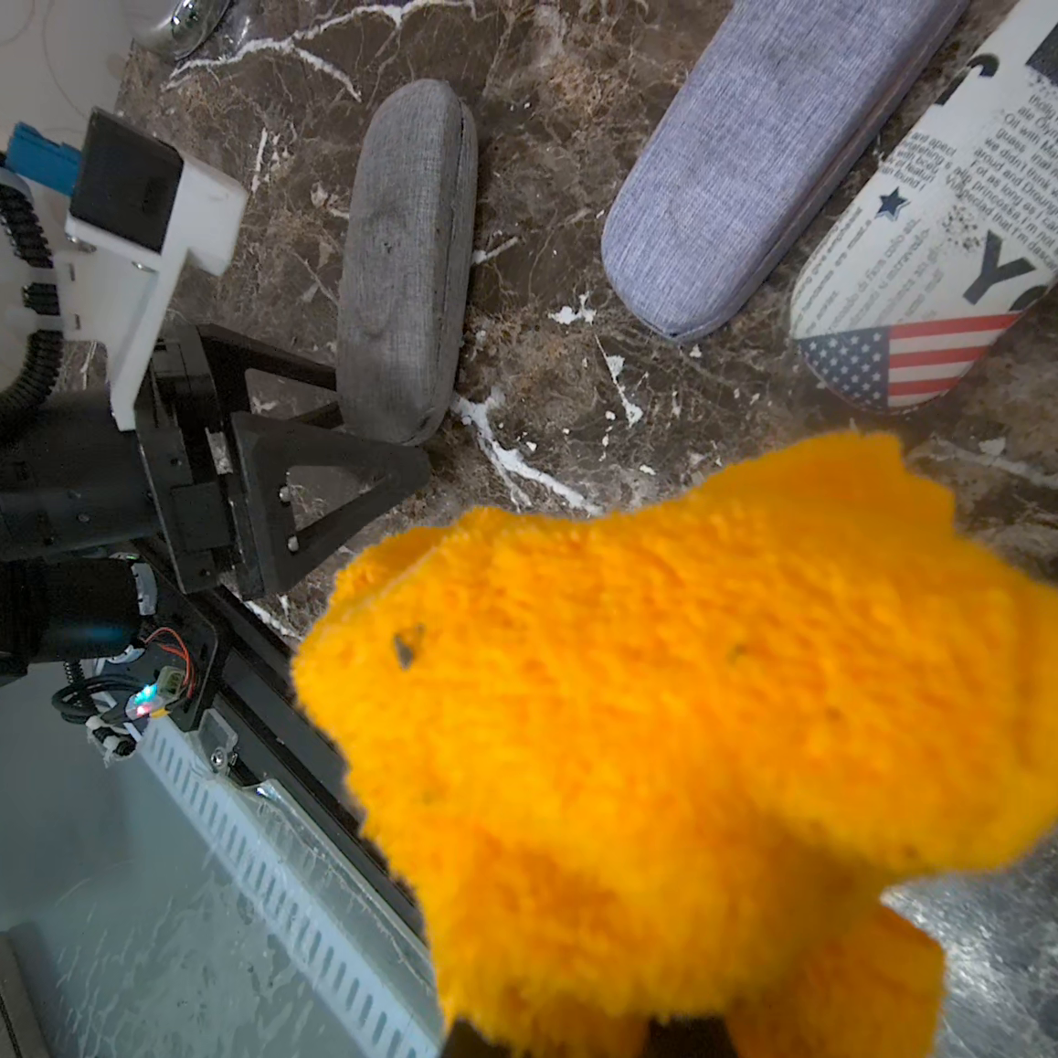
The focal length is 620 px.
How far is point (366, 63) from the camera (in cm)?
35.9
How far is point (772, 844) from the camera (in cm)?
6.3
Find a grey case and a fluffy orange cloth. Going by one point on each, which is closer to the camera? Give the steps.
Grey case: pixel (806, 70), depth ≈ 20.2 cm
Fluffy orange cloth: pixel (678, 721), depth ≈ 6.3 cm
Comparison: 6.3 < 20.2
Closer to the camera: fluffy orange cloth
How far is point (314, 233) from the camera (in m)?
0.373
